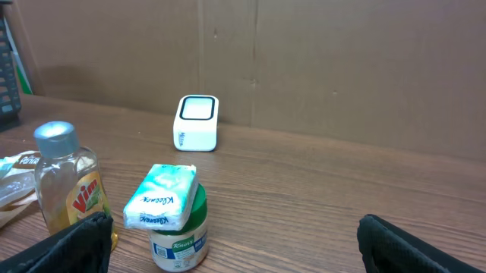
distance, fingertips to the teal-and-white soft packet at pixel (x=157, y=208): 14 cm.
distance, fingertips to the green lid at pixel (x=200, y=205): 17 cm.
distance, fingertips to the bottle at pixel (x=70, y=189): 22 cm.
distance, fingertips to the jar at pixel (x=179, y=247): 19 cm.
